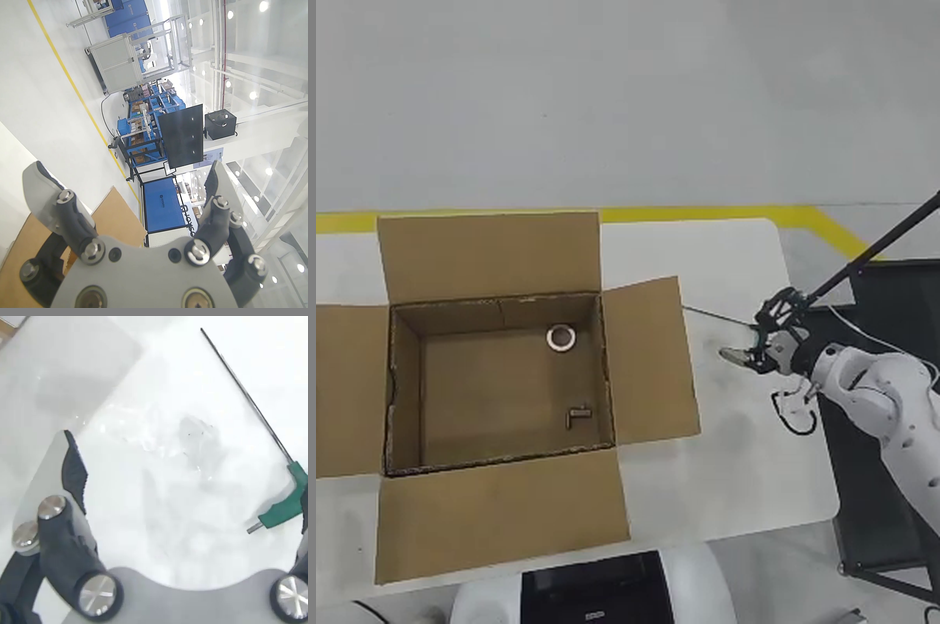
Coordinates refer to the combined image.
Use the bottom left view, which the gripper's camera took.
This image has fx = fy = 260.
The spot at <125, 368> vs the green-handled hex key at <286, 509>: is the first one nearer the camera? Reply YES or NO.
NO.
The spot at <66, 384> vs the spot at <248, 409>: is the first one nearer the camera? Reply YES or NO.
NO.
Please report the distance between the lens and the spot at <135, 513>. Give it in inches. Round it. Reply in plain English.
Relative to the camera, the spot at <135, 513> sits at a depth of 10 inches.
